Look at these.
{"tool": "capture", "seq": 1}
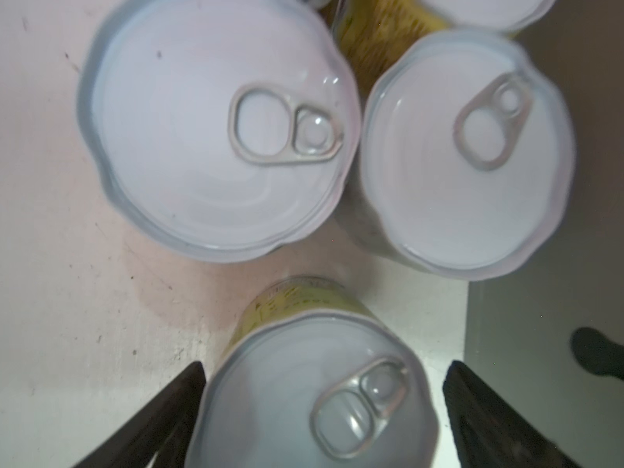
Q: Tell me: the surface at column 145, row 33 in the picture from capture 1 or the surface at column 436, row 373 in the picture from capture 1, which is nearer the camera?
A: surface at column 145, row 33 in the picture from capture 1
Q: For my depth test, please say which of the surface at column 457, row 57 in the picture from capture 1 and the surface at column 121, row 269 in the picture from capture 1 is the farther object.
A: surface at column 121, row 269 in the picture from capture 1
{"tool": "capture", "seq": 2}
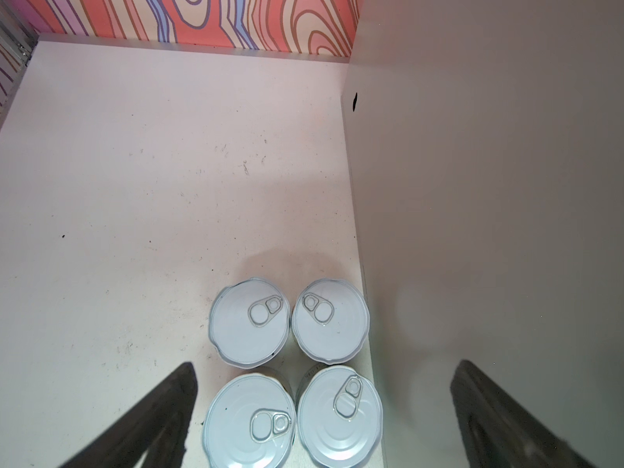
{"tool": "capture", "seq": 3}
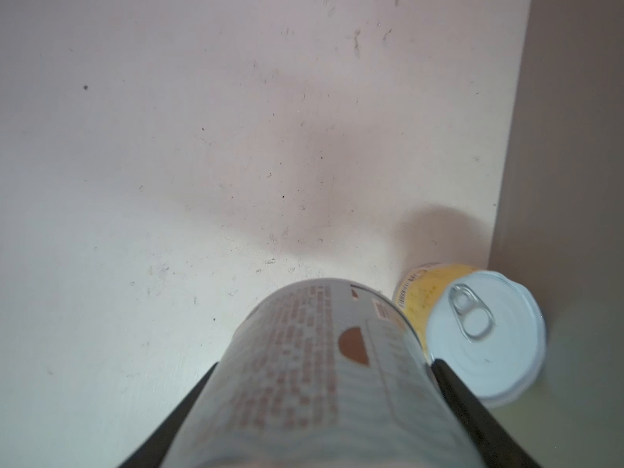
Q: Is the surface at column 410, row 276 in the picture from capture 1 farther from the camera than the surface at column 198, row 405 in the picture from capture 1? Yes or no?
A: Yes
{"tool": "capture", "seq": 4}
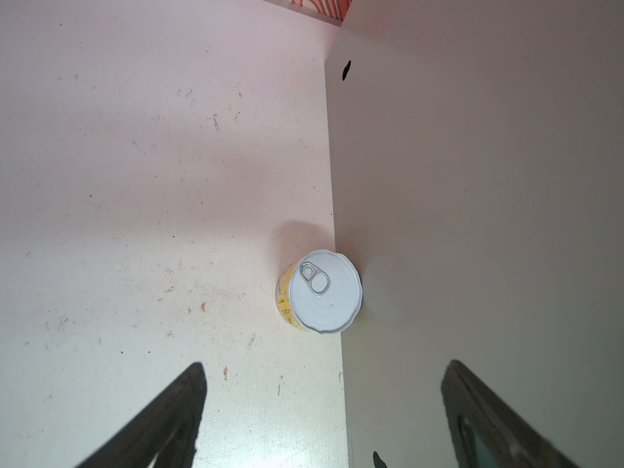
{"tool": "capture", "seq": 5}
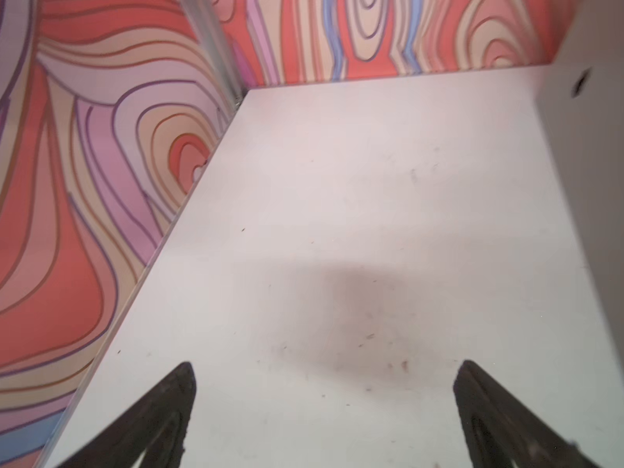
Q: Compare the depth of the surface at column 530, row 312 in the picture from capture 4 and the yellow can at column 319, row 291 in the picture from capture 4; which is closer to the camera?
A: surface at column 530, row 312 in the picture from capture 4
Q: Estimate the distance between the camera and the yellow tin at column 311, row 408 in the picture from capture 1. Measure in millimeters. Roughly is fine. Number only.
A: 79
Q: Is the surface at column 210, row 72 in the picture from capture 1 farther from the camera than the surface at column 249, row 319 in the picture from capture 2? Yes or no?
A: No
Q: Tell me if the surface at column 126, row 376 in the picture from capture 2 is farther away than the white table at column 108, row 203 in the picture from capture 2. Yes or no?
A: No
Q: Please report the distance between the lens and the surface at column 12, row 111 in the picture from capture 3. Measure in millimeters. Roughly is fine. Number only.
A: 209
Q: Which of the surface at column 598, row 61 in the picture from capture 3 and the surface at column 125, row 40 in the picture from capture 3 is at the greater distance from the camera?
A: surface at column 125, row 40 in the picture from capture 3
